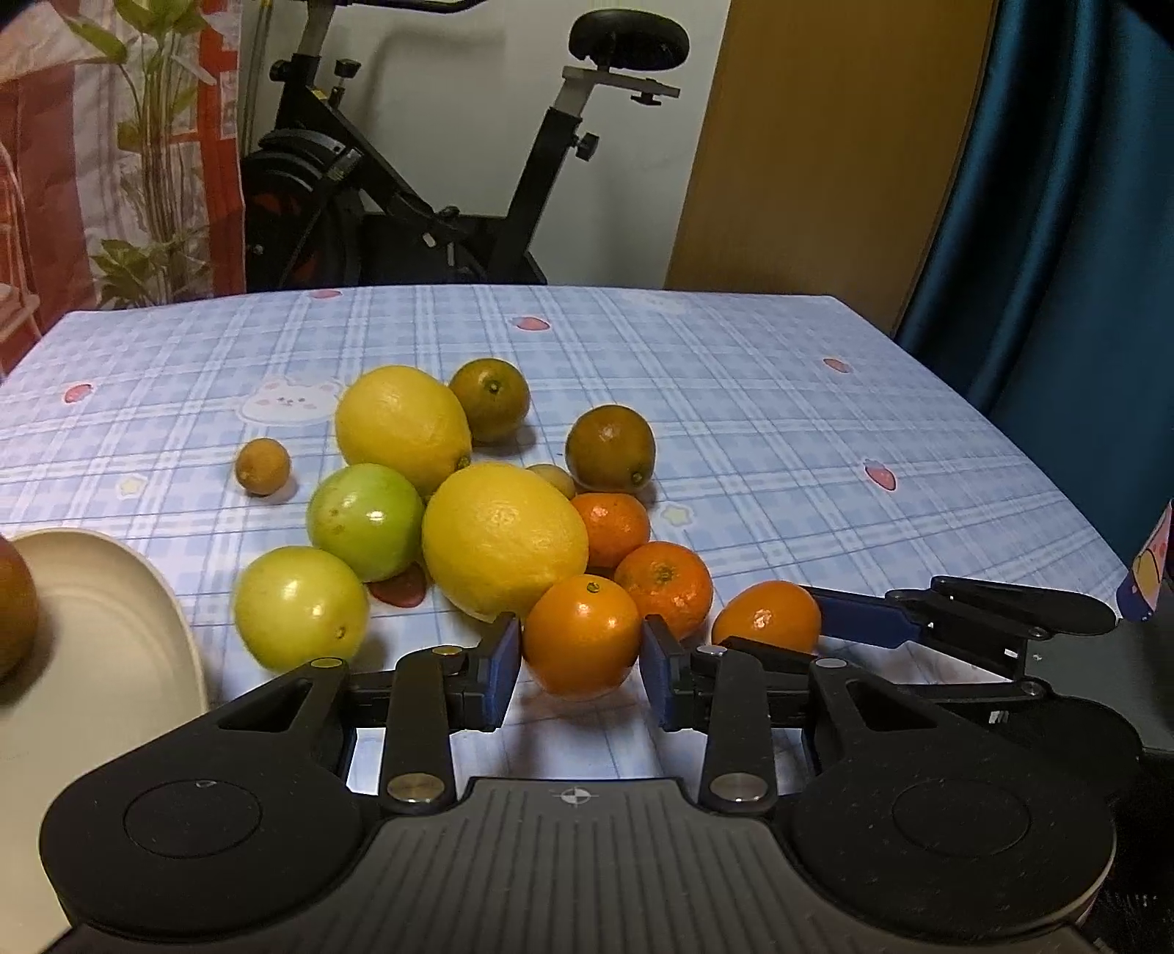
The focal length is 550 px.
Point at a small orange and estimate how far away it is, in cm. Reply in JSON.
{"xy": [580, 634], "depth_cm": 13.7}
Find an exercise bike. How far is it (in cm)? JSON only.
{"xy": [312, 170], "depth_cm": 87.0}
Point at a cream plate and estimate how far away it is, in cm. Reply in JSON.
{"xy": [119, 657], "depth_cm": 14.7}
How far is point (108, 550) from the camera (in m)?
0.156
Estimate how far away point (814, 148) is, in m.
0.496
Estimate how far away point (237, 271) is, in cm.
91.5
